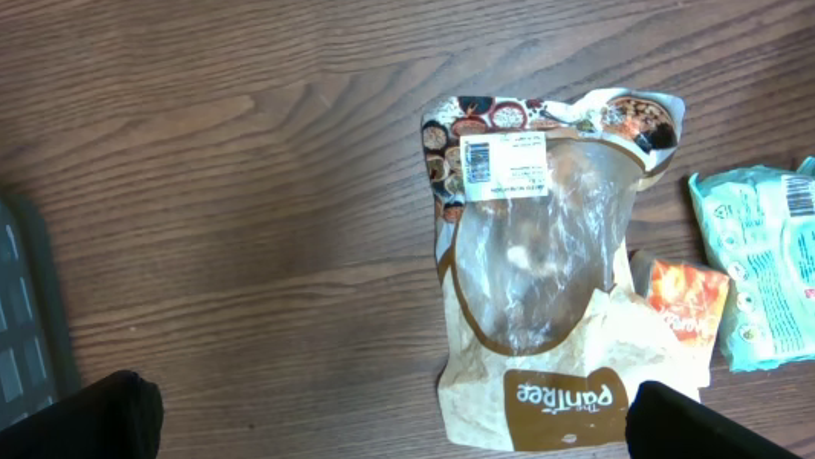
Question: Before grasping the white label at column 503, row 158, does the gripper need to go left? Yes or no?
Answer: No.

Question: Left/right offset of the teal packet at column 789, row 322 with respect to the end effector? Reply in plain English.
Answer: Seen from the wrist camera, the teal packet at column 789, row 322 is offset from the fingertips by 9.3 in right.

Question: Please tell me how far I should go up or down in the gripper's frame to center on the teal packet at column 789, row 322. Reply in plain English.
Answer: The up/down offset of the teal packet at column 789, row 322 from the tool axis, in gripper coordinates, is 4.2 in down.

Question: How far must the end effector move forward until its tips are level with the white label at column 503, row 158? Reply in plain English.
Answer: The gripper's remaining advance to be level with the white label at column 503, row 158 is 8.0 in.

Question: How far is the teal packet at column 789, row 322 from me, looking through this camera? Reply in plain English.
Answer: The teal packet at column 789, row 322 sits 11.4 in from the camera.

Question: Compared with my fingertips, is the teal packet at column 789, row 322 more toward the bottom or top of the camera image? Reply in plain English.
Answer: The teal packet at column 789, row 322 is closer to the top edge than the fingertips.

